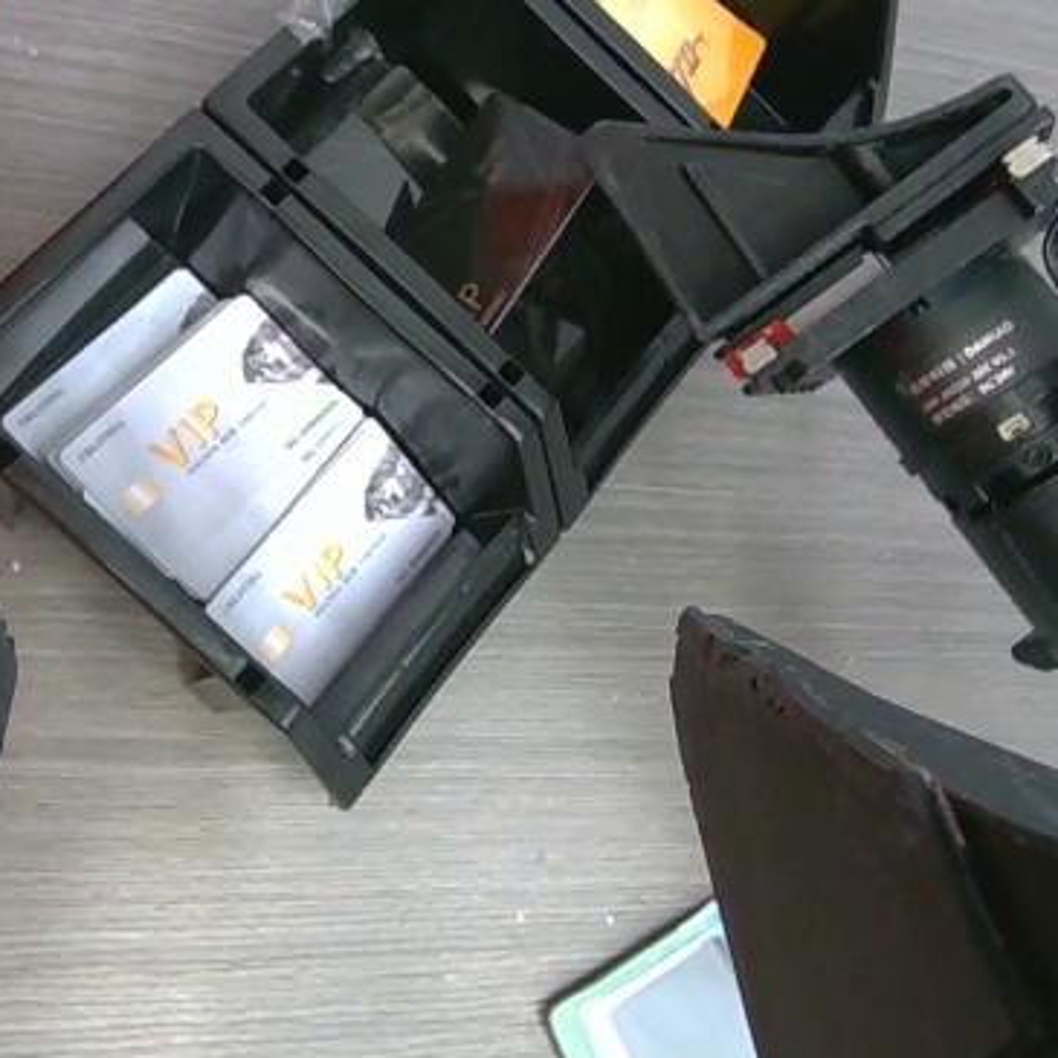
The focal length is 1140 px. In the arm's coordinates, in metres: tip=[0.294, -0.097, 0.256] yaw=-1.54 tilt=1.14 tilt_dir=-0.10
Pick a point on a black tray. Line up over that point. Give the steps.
Black tray: at (59, 253)
Where the gripper would land: (148, 723)
Offset right in the image ≈ -0.037 m
Offset up in the image ≈ 0.125 m
Image right, in the arm's axes = (cos(yaw), sin(yaw)) = (cos(-1.54), sin(-1.54)) = (0.031, -1.000)
Image up, in the arm's axes = (-sin(yaw), cos(yaw)) = (1.000, 0.031)
Move = offset right × image right + offset up × image up = -0.037 × (0.031, -1.000) + 0.125 × (1.000, 0.031) = (0.124, 0.041) m
Target = tip + move = (0.294, -0.097) + (0.124, 0.041) = (0.418, -0.056) m
Distance to move = √(0.124² + 0.041²) = 0.131 m
Lined up already (within 0.02 m)? 0.131 ≥ 0.02, so no
